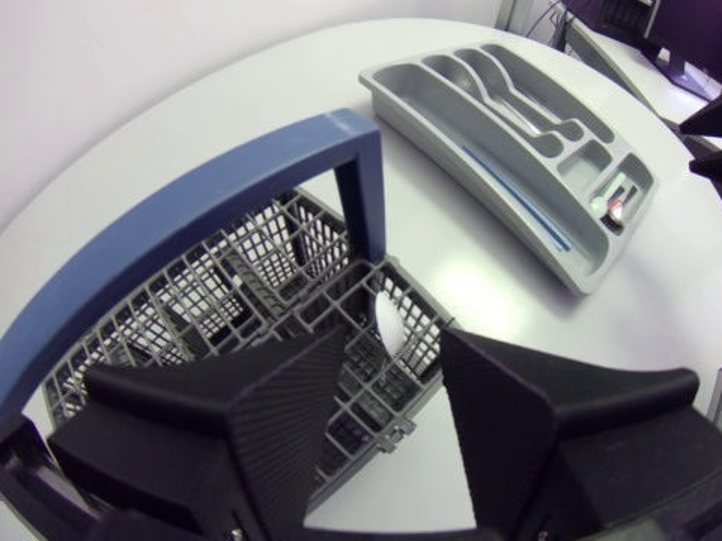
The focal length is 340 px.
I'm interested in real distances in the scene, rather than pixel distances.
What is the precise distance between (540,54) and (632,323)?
0.600 metres

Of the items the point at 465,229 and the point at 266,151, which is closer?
the point at 266,151

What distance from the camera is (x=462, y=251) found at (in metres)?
0.316

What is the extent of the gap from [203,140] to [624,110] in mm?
755

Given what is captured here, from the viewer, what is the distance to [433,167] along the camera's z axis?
0.367 m

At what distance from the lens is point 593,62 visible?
749 mm

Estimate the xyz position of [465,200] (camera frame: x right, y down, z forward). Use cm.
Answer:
(11.1, -7.4, 34.6)

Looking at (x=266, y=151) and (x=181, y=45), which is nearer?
(x=266, y=151)

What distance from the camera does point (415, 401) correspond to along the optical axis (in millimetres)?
141

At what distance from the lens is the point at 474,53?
421 mm

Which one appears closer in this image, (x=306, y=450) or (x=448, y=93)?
(x=306, y=450)

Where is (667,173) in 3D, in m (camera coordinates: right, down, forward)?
(0.524, -0.158, 0.392)

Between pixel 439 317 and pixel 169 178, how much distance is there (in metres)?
0.366

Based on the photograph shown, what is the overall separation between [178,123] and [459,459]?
0.526 m

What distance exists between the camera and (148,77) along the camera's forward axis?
41.3 centimetres

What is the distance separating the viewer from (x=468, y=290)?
29.7 centimetres

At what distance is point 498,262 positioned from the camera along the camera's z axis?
31.1cm
